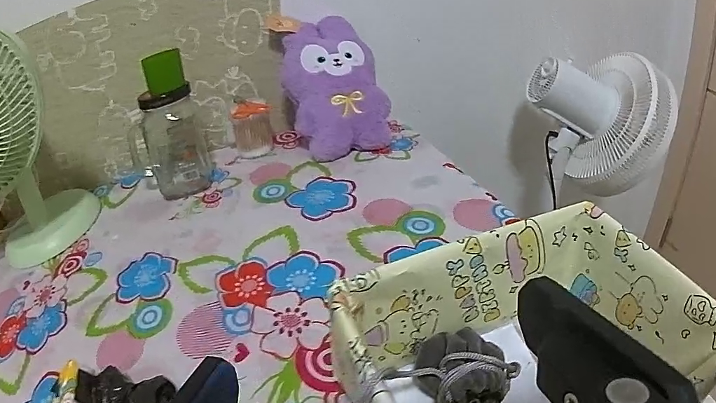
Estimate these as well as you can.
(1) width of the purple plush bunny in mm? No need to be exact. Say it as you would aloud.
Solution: One hundred thirty millimetres.
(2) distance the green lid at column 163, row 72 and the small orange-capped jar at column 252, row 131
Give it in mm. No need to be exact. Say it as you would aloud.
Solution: One hundred sixty-four millimetres.
